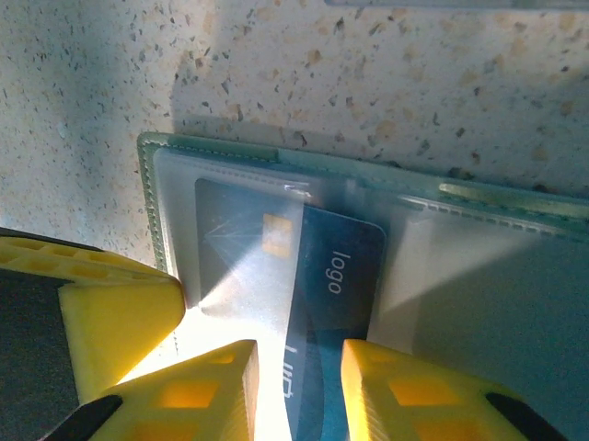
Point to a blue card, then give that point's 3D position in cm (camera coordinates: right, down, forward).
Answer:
[338,277], at (1.0, 1.3, 8.7)

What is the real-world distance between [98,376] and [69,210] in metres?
0.135

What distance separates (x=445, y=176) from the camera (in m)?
0.074

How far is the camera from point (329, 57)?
0.267 feet

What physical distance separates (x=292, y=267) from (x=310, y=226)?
0.046 feet

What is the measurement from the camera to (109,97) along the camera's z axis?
140 millimetres

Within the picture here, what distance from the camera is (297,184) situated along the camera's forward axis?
0.087 metres

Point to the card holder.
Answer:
(150,161)

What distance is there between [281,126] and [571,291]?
73 mm

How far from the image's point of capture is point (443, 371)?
7.1cm

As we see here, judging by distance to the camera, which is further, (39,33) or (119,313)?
(39,33)

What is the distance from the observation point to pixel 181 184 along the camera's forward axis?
0.113 meters

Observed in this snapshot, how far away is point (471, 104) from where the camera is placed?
0.067 meters

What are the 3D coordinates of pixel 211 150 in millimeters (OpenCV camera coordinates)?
(-27, -23, 113)

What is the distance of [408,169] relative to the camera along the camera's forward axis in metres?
0.078

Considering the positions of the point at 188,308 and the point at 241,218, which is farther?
the point at 188,308

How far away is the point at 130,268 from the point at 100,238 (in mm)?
78

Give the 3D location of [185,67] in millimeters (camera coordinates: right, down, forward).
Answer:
(-34, -48, 110)
